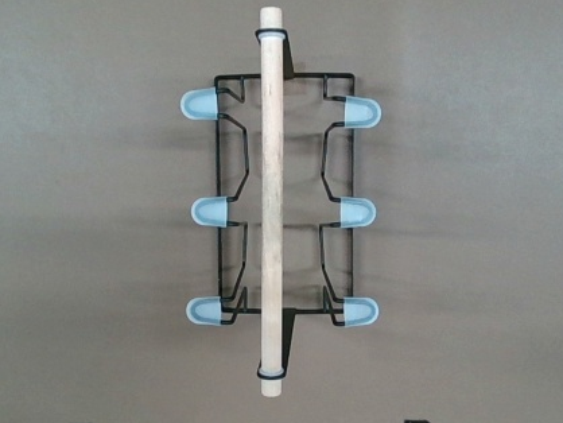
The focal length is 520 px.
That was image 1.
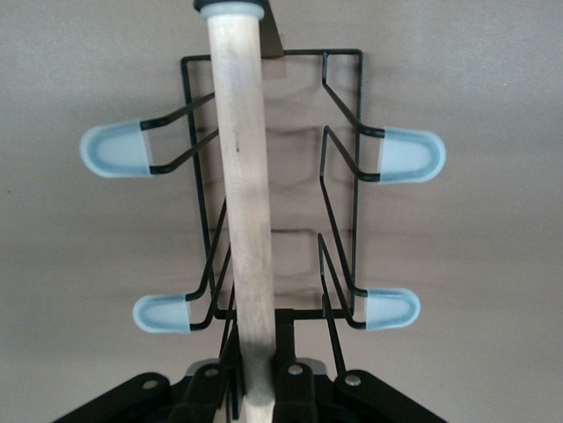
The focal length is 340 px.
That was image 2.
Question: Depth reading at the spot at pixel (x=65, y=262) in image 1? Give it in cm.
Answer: 52.1

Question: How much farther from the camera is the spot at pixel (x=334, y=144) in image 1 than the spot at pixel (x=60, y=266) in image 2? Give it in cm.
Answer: 17.9

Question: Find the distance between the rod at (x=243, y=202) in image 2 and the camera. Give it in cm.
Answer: 10.6

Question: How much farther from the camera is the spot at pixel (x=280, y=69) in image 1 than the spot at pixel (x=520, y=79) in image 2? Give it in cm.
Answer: 7.6

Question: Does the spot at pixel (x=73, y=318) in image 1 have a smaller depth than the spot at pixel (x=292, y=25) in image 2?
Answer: nope

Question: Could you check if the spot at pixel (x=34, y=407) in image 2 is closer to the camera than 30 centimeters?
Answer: nope

